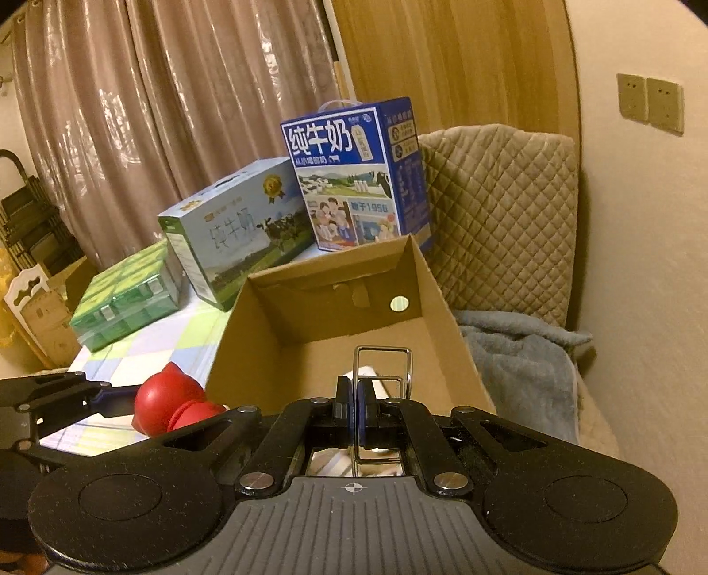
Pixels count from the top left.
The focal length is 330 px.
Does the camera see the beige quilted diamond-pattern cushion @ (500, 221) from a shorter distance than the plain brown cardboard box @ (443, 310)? Nope.
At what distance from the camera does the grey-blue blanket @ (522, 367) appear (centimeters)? It's about 59.1 centimeters away.
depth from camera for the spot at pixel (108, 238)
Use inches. 59.1 inches or so.
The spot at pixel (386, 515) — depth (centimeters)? 4.7 centimeters, roughly.
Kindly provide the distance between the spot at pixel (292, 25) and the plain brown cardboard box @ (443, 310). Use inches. It comes to 56.0 inches.
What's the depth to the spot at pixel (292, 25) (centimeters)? About 100.0 centimeters.
